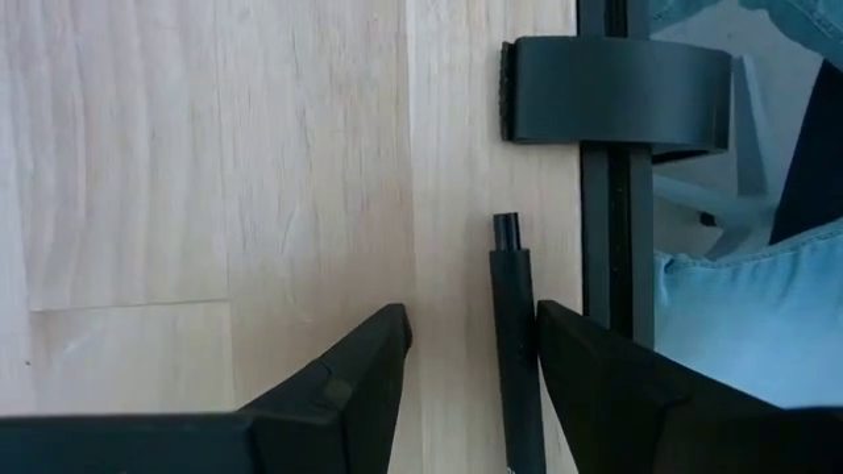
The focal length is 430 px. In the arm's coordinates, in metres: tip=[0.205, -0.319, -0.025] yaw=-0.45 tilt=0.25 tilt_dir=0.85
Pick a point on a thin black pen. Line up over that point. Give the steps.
Thin black pen: pixel (514, 331)
Spot straight below the gripper: (464, 315)
Gap right in the image ≈ 0.008 m
Gap up in the image ≈ 0.003 m
Image right, in the arm's axes = (cos(yaw), sin(yaw)) = (cos(-0.45), sin(-0.45)) = (0.900, -0.435)
Image up, in the arm's axes = (-sin(yaw), cos(yaw)) = (0.435, 0.900)
Move = gap right × image right + gap up × image up = 0.008 × (0.900, -0.435) + 0.003 × (0.435, 0.900) = (0.009, -0.001) m
Goal = tip + move = (0.205, -0.319) + (0.009, -0.001) = (0.214, -0.320) m
Distance to move = √(0.009² + (-0.001)²) = 0.009 m
Lined up to begin with (within 0.02 m)? 0.009 < 0.02, so yes
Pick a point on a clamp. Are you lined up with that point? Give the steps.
Clamp: pixel (613, 84)
Spot straight below the gripper: (464, 315)
Gap right in the image ≈ 0.027 m
Gap up in the image ≈ 0.053 m
Image right, in the arm's axes = (cos(yaw), sin(yaw)) = (cos(-0.45), sin(-0.45)) = (0.900, -0.435)
Image up, in the arm's axes = (-sin(yaw), cos(yaw)) = (0.435, 0.900)
Move = gap right × image right + gap up × image up = 0.027 × (0.900, -0.435) + 0.053 × (0.435, 0.900) = (0.047, 0.036) m
Goal = tip + move = (0.205, -0.319) + (0.047, 0.036) = (0.252, -0.283) m
Distance to move = √(0.047² + 0.036²) = 0.059 m
Lined up (within 0.02 m)? 0.059 ≥ 0.02, so no
